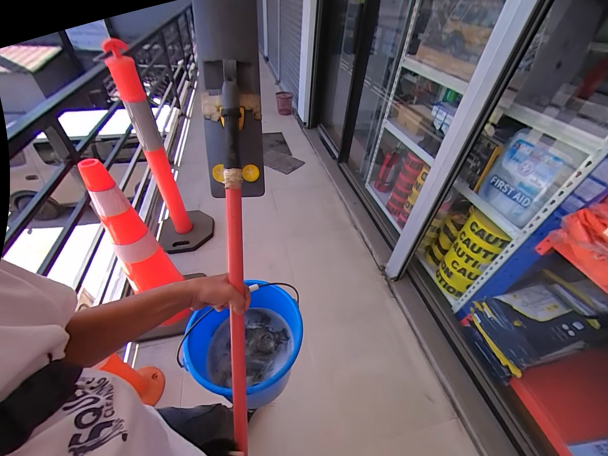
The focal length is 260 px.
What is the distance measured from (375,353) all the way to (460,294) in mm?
537

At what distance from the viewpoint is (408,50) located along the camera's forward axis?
1457 mm

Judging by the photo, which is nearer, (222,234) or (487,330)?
(487,330)

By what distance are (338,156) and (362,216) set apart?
2.668 feet

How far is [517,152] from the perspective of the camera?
3.220 ft

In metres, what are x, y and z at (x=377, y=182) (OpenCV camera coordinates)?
(0.577, -0.360, 2.047)

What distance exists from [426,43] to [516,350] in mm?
1534

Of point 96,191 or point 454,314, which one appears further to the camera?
point 454,314

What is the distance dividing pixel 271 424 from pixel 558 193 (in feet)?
4.47

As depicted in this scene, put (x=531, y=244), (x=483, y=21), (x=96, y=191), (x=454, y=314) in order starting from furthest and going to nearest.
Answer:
(x=454, y=314)
(x=483, y=21)
(x=531, y=244)
(x=96, y=191)

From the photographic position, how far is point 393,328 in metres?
1.41

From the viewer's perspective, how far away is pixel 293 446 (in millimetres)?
1035

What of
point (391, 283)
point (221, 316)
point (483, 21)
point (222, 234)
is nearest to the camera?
point (221, 316)

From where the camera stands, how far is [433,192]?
1.20 m

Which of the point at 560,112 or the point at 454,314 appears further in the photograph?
the point at 454,314

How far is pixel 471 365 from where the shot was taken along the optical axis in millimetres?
1185

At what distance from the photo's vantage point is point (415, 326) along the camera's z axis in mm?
1399

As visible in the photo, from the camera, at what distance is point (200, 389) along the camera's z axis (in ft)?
3.92

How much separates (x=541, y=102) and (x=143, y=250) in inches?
65.34

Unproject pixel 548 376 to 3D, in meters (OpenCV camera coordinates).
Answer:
(1.268, 0.772, 1.348)

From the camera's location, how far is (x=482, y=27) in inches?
43.62

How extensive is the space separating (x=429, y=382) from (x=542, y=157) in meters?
1.04

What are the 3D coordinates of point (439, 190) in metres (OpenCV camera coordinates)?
(0.609, -0.169, 1.165)
